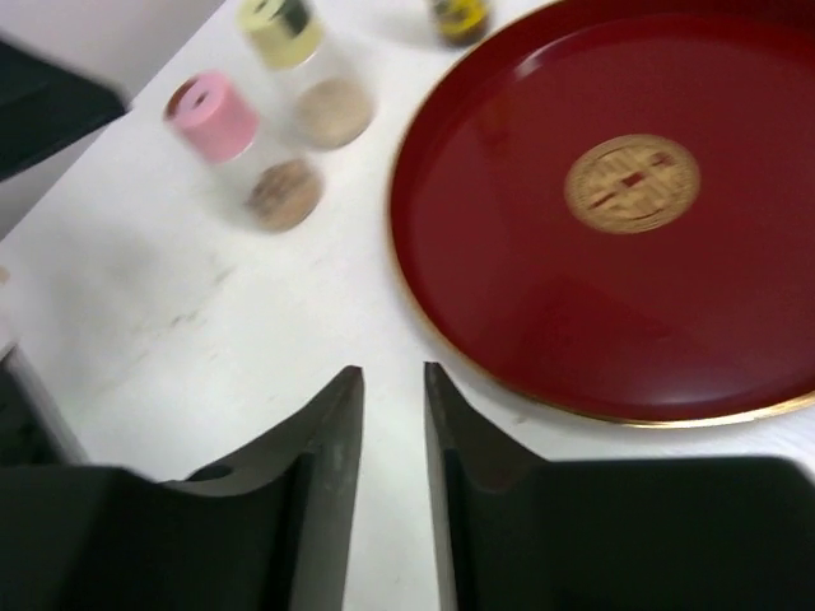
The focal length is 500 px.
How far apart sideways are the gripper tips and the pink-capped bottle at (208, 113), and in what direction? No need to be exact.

11 cm left

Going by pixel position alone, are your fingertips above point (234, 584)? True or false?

true

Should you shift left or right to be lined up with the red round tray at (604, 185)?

right

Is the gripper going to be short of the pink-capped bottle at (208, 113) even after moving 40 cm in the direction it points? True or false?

false

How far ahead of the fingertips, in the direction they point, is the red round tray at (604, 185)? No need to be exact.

around 17 cm

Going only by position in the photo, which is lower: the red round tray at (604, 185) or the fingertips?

the fingertips

